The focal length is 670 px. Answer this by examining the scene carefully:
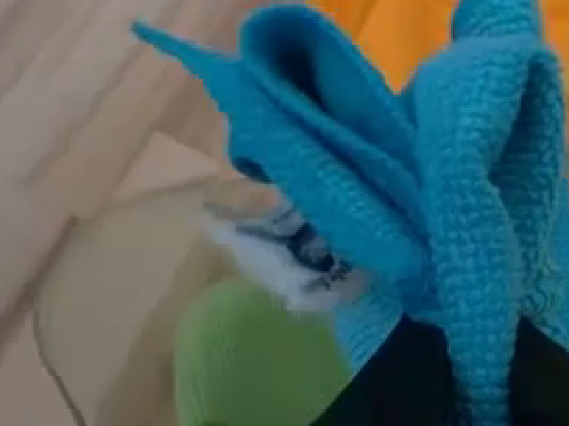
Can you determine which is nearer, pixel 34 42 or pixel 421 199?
pixel 421 199

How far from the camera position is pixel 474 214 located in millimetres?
83

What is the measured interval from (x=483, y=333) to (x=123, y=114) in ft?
0.833

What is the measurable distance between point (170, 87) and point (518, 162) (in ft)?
0.766

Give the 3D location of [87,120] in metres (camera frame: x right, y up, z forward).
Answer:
(-0.083, 0.040, 0.310)

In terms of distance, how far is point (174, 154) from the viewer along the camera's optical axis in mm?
300

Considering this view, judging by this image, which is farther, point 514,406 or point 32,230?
point 32,230

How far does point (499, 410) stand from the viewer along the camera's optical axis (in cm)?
7.7

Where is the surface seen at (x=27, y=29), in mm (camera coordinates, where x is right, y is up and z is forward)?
(-112, 82, 326)

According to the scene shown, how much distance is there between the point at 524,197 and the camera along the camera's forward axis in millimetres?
95

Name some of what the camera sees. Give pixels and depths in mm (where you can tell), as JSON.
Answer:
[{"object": "clear plastic tray", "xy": [79, 294]}, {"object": "blue towel", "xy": [423, 176], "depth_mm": 91}]

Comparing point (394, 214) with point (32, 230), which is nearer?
point (394, 214)

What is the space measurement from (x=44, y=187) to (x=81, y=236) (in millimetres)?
28

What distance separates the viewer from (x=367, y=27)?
0.289m

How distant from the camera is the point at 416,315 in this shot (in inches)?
3.69

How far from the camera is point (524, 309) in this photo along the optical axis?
0.091 metres

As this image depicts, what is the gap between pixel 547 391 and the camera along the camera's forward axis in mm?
69

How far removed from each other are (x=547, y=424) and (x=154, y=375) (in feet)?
0.757
